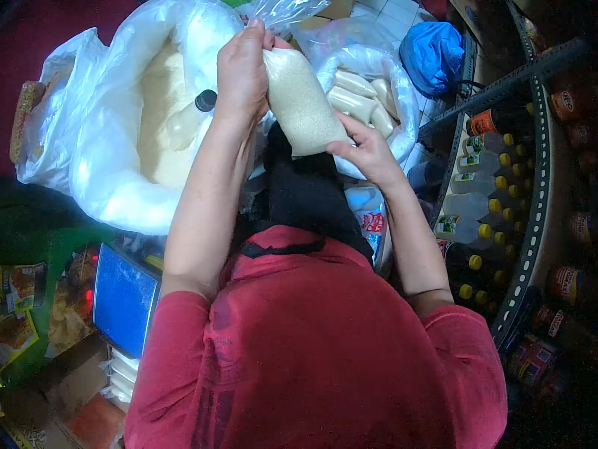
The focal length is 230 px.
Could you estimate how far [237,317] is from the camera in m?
0.191

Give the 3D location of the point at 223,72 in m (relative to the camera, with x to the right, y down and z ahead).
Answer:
(-0.070, -0.146, 0.176)

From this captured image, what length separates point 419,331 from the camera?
0.187 metres

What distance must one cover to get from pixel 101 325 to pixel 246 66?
2.699 feet

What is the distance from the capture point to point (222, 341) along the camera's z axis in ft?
0.614

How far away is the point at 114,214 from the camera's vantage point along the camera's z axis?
0.259 metres

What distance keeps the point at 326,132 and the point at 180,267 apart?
0.230m

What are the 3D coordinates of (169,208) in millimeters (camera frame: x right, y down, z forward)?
(-171, -22, 269)

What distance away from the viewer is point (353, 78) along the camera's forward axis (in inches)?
21.47

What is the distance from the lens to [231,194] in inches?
9.44

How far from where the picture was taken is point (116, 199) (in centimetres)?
25.8

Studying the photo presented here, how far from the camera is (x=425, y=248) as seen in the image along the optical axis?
0.298 m

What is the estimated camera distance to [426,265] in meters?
0.296

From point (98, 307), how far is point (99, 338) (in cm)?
24.4

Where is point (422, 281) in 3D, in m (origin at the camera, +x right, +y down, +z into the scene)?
(0.184, 0.083, 0.299)

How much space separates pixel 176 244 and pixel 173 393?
0.521 ft
